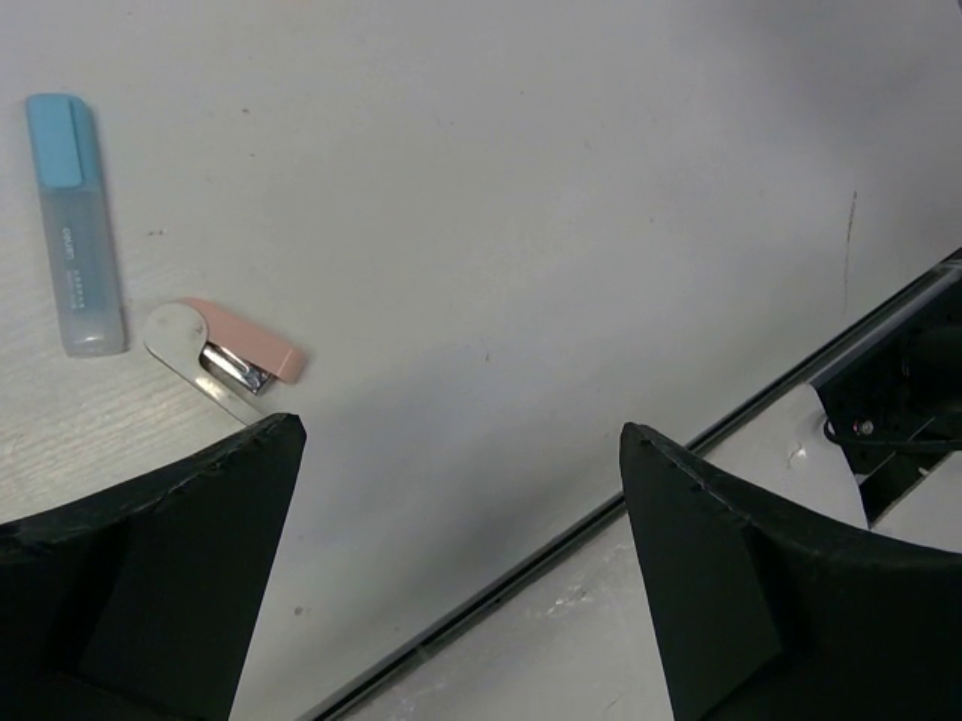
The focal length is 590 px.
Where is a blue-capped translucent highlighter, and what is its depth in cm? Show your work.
Pixel: (57, 119)
Opposite edges: (56, 93), (96, 354)
Size in the image = sqrt((96 - 56)**2 + (354 - 93)**2) = 264 px
True size ~ 11.5 cm
Distance = focal length * true size / size in the image = 590 * 11.5 / 264 = 25.7 cm
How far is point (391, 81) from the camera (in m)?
0.324
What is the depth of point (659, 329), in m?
0.373
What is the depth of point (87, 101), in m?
0.272
